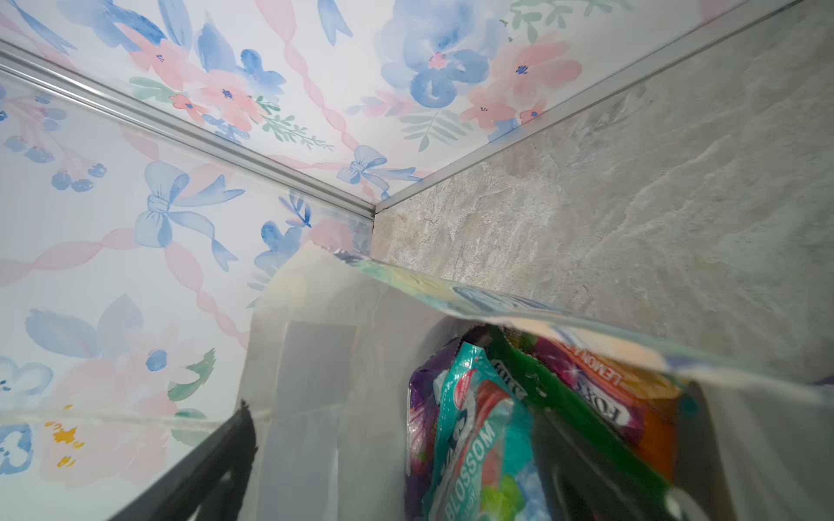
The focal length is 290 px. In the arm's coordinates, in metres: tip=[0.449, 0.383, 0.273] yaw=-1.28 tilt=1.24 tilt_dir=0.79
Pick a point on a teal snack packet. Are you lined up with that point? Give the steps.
Teal snack packet: pixel (484, 474)
Going straight down, the gripper lands at: (653, 430)
Error right in the picture ≈ -0.027 m
Error up in the picture ≈ -0.018 m
Picture right, in the arm's axes = (cos(yaw), sin(yaw)) = (cos(-1.28), sin(-1.28)) = (0.287, -0.958)
Picture up, in the arm's axes = (-sin(yaw), cos(yaw)) = (0.958, 0.287)
Move = error right × picture right + error up × picture up = -0.027 × (0.287, -0.958) + (-0.018) × (0.958, 0.287) = (-0.025, 0.021) m
New position = tip + move = (0.449, 0.383) + (-0.025, 0.021) = (0.424, 0.404) m
Length of the move = √((-0.025)² + 0.021²) = 0.033 m
Lined up (within 0.02 m)? 0.033 ≥ 0.02, so no
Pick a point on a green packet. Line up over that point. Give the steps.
Green packet: pixel (537, 386)
Going straight down, the gripper lands at: (653, 430)
Error right in the picture ≈ -0.002 m
Error up in the picture ≈ 0.019 m
Picture right, in the arm's axes = (cos(yaw), sin(yaw)) = (cos(-1.28), sin(-1.28)) = (0.287, -0.958)
Picture up, in the arm's axes = (-sin(yaw), cos(yaw)) = (0.958, 0.287)
Move = error right × picture right + error up × picture up = -0.002 × (0.287, -0.958) + 0.019 × (0.958, 0.287) = (0.018, 0.007) m
New position = tip + move = (0.449, 0.383) + (0.018, 0.007) = (0.467, 0.390) m
Length of the move = √(0.018² + 0.007²) = 0.019 m
Lined up before the move (within 0.02 m)? 0.019 < 0.02, so yes
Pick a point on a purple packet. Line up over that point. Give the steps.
Purple packet: pixel (424, 407)
Going straight down, the gripper lands at: (653, 430)
Error right in the picture ≈ -0.079 m
Error up in the picture ≈ 0.014 m
Picture right, in the arm's axes = (cos(yaw), sin(yaw)) = (cos(-1.28), sin(-1.28)) = (0.287, -0.958)
Picture up, in the arm's axes = (-sin(yaw), cos(yaw)) = (0.958, 0.287)
Move = error right × picture right + error up × picture up = -0.079 × (0.287, -0.958) + 0.014 × (0.958, 0.287) = (-0.009, 0.080) m
New position = tip + move = (0.449, 0.383) + (-0.009, 0.080) = (0.440, 0.463) m
Length of the move = √((-0.009)² + 0.080²) = 0.081 m
Lined up before the move (within 0.02 m)? 0.081 ≥ 0.02, so no
